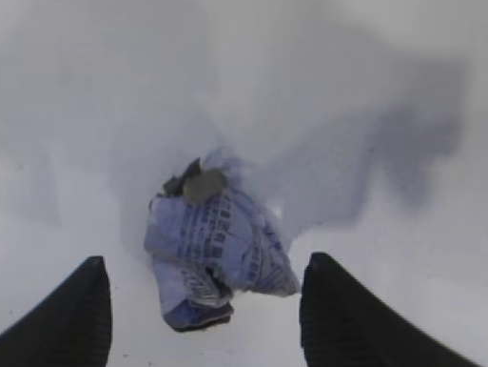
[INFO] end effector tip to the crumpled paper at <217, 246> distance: 0.007 m.
